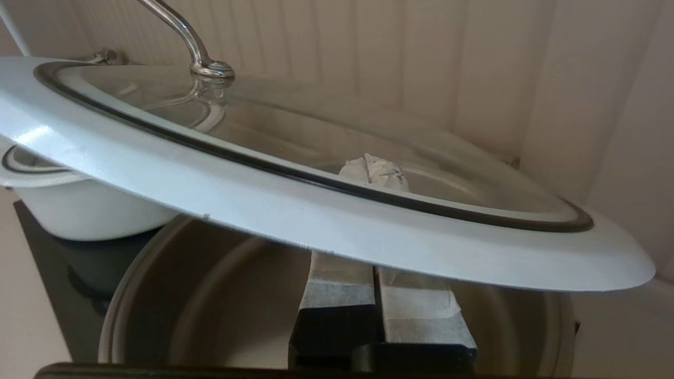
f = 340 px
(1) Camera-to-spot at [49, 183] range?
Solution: approx. 40.1 cm
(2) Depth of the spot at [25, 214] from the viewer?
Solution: approx. 56.9 cm
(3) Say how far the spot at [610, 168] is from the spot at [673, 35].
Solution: approx. 11.1 cm
